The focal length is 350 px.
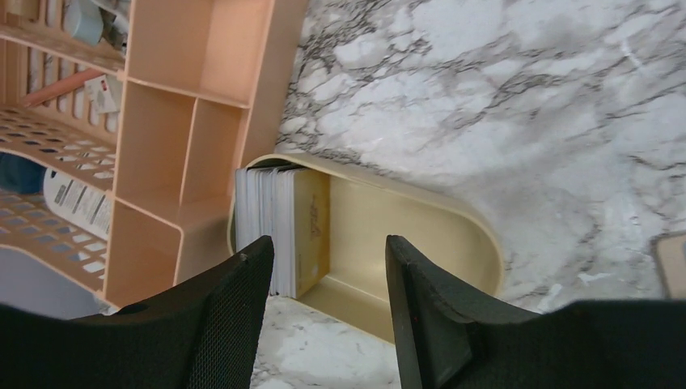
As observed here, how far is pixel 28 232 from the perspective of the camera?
11.93 inches

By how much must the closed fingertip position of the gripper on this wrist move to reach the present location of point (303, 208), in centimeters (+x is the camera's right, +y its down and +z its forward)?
(-2.1, -1.2, 8.4)

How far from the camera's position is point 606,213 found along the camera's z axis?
0.214 metres

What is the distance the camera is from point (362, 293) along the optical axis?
274 millimetres

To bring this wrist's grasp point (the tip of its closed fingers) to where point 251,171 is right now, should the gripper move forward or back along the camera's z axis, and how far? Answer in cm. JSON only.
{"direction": "forward", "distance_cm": 8.1}

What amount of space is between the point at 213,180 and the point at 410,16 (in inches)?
7.31

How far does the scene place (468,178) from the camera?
239mm

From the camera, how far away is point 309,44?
262mm

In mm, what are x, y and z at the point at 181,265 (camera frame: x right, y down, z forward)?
(-107, 43, 227)

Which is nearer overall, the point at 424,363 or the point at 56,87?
the point at 424,363

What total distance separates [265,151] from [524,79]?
188mm

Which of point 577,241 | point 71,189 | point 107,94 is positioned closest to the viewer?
point 577,241

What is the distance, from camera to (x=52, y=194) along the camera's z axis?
34.7cm

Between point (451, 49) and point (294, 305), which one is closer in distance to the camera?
point (451, 49)

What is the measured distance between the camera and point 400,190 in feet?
0.738

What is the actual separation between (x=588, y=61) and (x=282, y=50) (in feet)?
0.639

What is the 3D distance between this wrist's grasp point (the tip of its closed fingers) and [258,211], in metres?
0.097

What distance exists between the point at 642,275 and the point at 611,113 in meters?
0.101

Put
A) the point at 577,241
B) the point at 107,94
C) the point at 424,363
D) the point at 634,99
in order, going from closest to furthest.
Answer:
the point at 424,363 → the point at 634,99 → the point at 577,241 → the point at 107,94

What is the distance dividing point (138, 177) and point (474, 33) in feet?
0.809

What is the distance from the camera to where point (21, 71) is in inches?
14.69

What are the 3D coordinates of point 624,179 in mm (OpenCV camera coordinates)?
(167, -12, 208)

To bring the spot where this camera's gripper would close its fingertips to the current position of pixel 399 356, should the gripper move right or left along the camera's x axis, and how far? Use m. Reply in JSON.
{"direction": "right", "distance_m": 0.025}

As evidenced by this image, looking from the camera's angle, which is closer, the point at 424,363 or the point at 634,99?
the point at 424,363

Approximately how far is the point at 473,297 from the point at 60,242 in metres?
0.356

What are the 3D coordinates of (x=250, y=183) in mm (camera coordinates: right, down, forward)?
(-63, -10, 229)

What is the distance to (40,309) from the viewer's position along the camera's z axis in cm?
38.5
